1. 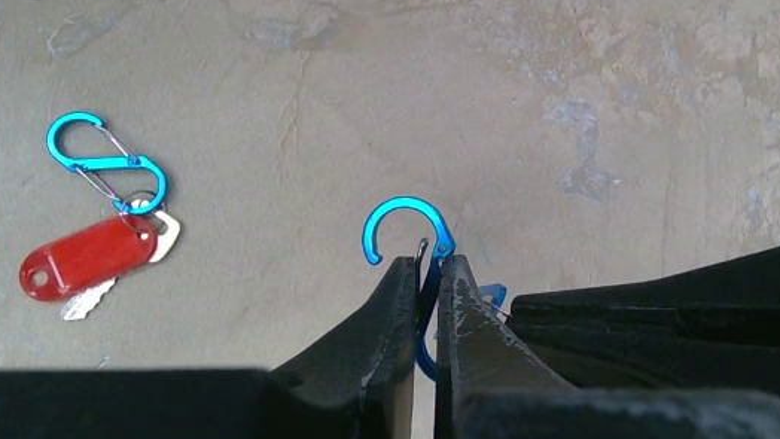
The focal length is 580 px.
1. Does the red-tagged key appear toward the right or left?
left
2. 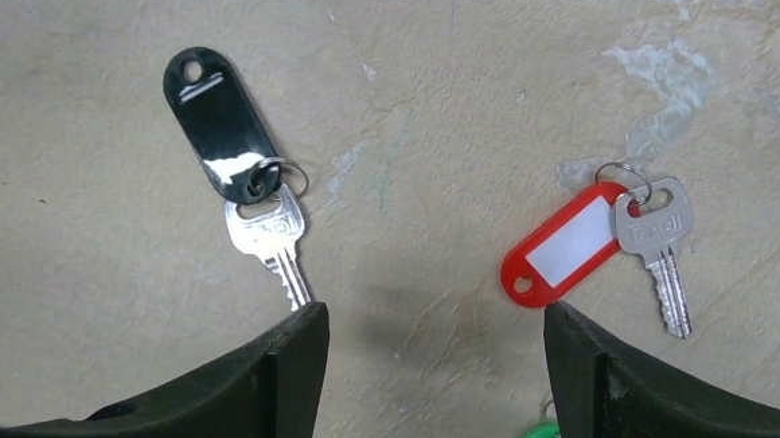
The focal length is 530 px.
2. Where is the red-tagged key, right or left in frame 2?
right
